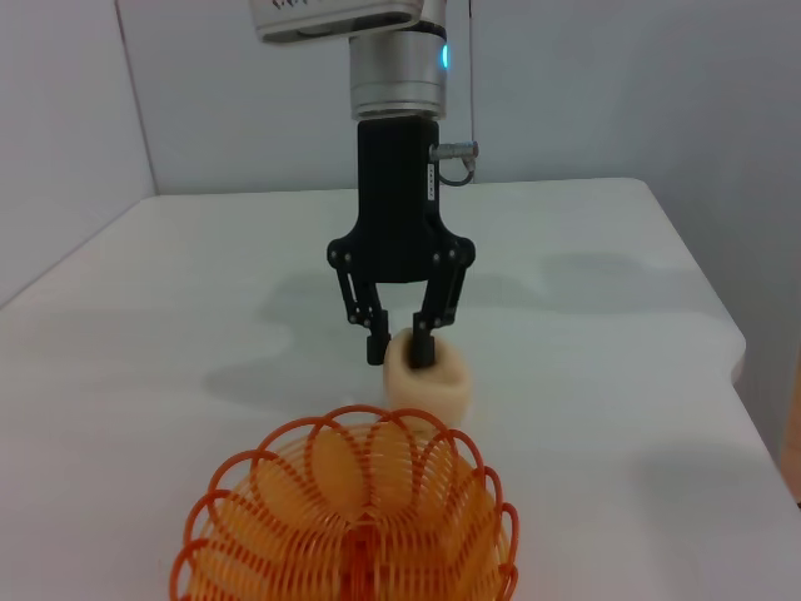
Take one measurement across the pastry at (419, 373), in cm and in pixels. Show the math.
True span ≈ 5.1 cm
Opposite edges: (385, 363), (471, 390)
Apparent span = √((471 − 385)² + (390 − 363)²) = 90 px
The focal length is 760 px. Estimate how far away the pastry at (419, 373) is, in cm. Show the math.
Depth = focal length × true span / apparent span = 760 × 5.1 / 90 = 43.1 cm
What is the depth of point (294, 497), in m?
0.37
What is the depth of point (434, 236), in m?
0.42
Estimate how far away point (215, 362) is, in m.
0.54
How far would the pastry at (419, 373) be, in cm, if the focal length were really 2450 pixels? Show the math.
Depth = focal length × true span / apparent span = 2450 × 5.1 / 90 = 138.8 cm
